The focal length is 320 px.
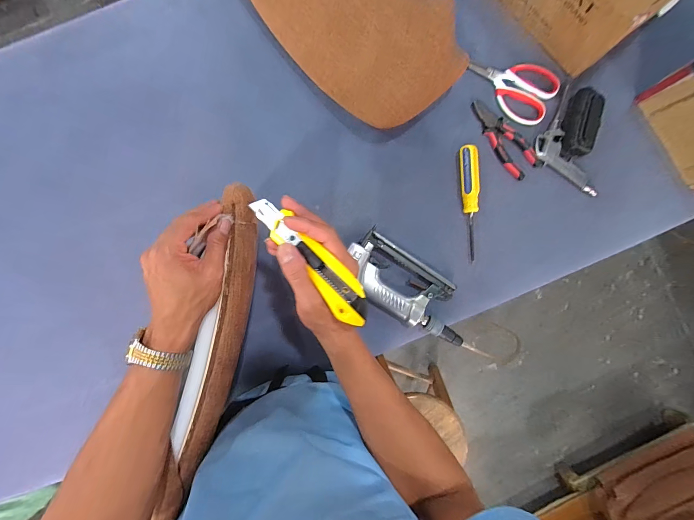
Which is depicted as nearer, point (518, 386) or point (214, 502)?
point (214, 502)

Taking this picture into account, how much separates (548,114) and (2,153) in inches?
38.09

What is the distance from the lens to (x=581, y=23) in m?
0.480

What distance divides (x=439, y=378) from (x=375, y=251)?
0.782 meters

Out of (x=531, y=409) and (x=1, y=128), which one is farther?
(x=531, y=409)

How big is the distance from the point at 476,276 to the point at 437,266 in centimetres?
7.1

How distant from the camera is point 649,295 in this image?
1294mm

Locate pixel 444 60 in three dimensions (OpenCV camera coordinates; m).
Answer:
(0.149, -0.305, 0.490)

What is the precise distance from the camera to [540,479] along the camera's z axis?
1229 millimetres

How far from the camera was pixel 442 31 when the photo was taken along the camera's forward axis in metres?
0.504

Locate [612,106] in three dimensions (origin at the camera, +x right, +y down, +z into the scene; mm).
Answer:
(489, -283, 589)

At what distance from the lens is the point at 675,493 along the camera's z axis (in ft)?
3.090

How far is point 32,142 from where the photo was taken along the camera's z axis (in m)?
0.574

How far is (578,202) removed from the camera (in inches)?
22.31

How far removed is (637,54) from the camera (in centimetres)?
57.2

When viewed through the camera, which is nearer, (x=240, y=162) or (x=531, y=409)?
(x=240, y=162)

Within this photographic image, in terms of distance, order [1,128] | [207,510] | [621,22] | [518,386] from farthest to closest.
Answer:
[518,386] > [1,128] > [621,22] > [207,510]

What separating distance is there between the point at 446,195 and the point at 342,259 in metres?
0.331

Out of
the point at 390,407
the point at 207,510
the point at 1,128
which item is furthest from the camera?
the point at 1,128

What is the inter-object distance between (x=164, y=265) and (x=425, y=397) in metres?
0.777

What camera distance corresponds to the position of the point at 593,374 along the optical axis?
1278mm

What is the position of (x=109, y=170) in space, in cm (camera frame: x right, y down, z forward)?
(-44.4, -16.8, 60.0)

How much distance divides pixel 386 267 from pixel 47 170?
2.102 ft
